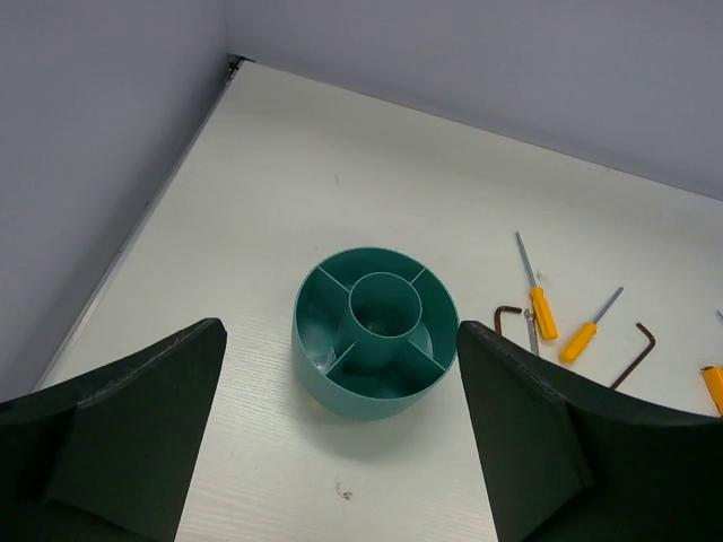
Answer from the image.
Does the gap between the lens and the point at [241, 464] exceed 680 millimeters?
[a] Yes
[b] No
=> b
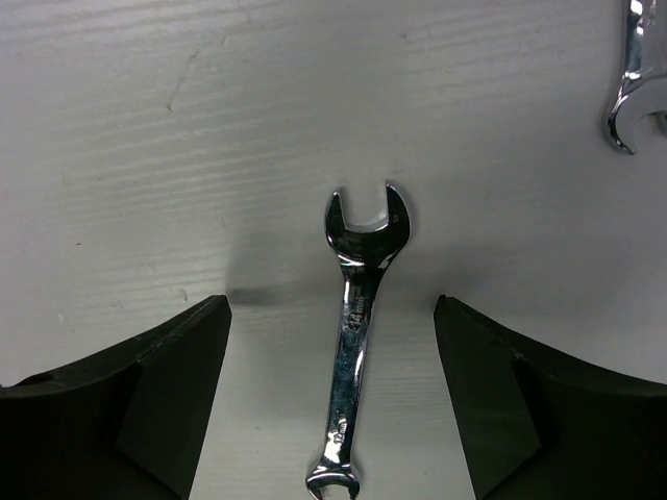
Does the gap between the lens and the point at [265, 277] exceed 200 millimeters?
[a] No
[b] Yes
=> a
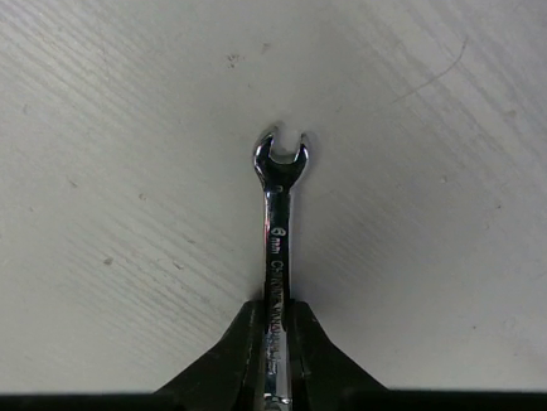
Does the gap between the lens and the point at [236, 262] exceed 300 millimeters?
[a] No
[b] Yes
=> a
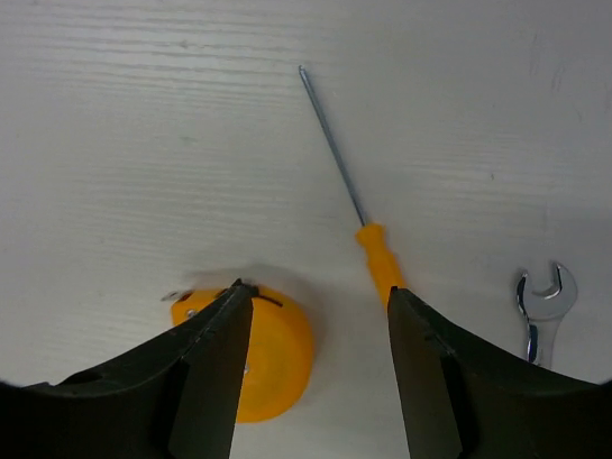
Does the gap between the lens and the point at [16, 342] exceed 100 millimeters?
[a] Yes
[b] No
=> a
